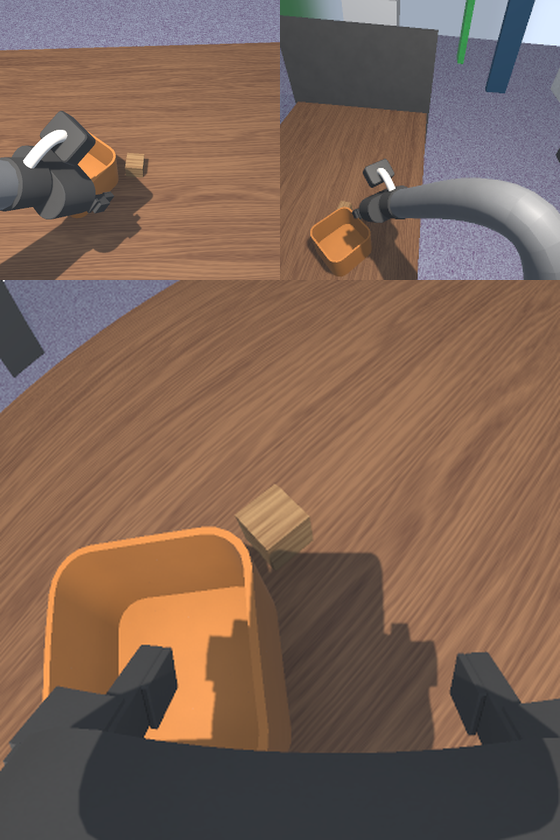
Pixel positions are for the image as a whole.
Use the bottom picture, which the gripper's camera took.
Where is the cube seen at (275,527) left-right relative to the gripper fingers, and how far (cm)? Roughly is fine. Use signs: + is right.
-2
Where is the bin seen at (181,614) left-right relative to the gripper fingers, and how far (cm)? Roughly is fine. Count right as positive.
-8
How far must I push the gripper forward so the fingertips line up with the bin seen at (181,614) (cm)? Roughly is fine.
13
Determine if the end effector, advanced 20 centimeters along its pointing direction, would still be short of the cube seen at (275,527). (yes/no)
no
